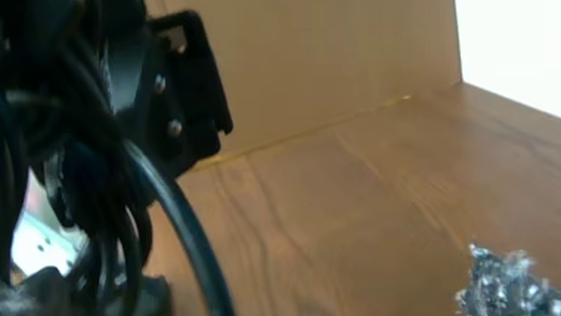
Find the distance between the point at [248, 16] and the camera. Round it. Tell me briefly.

Somewhere near 94 cm.

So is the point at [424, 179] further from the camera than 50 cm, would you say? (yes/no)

Yes

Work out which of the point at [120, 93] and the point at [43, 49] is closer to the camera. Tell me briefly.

Looks like the point at [43, 49].

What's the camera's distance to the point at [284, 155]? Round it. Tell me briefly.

The camera is 101 cm from the point at [284, 155].

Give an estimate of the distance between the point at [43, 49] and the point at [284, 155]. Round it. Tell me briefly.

About 89 cm apart.

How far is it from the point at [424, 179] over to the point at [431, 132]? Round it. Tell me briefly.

It comes to 18 cm.

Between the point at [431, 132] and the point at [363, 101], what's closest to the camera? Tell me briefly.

The point at [431, 132].

